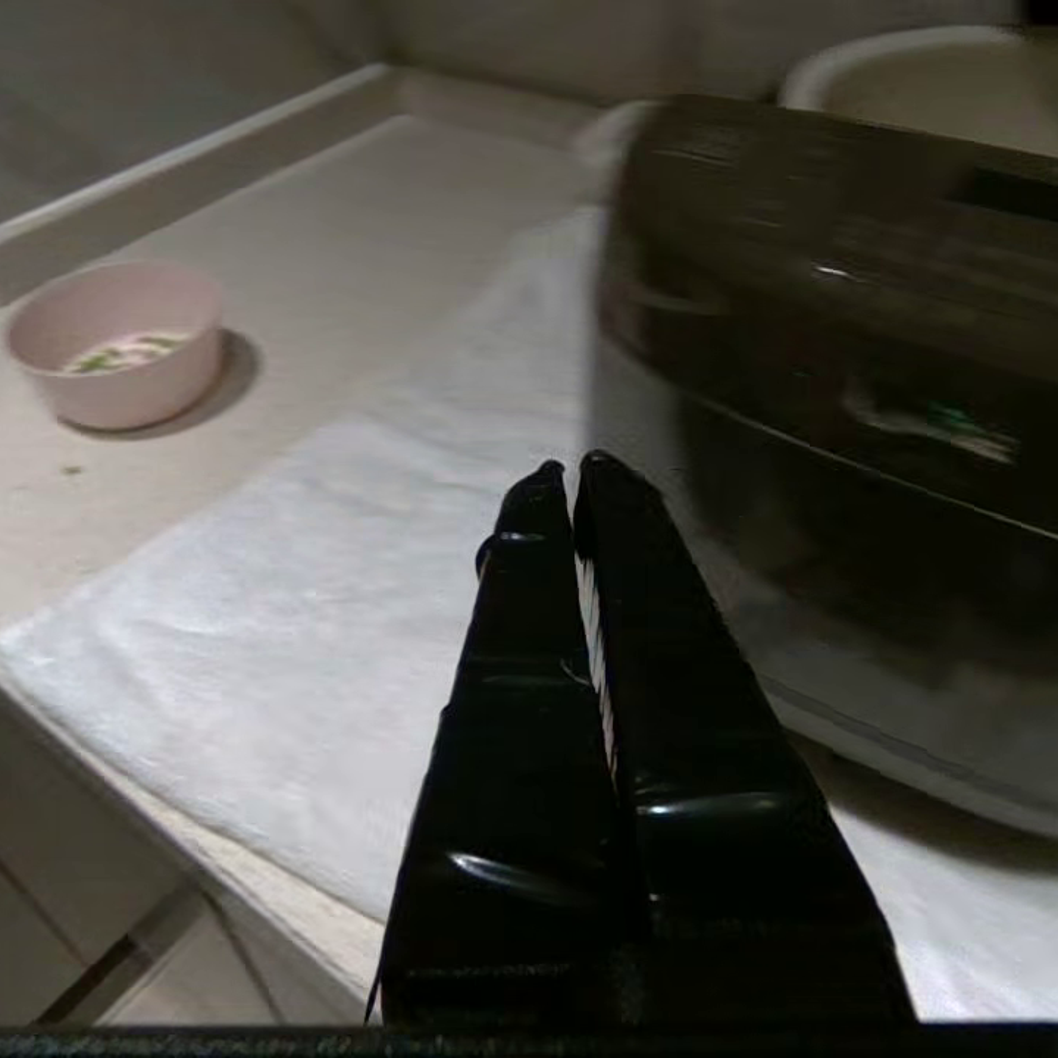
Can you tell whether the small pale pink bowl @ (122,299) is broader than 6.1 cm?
Yep

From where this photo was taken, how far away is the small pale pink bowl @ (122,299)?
59.4 cm or so.

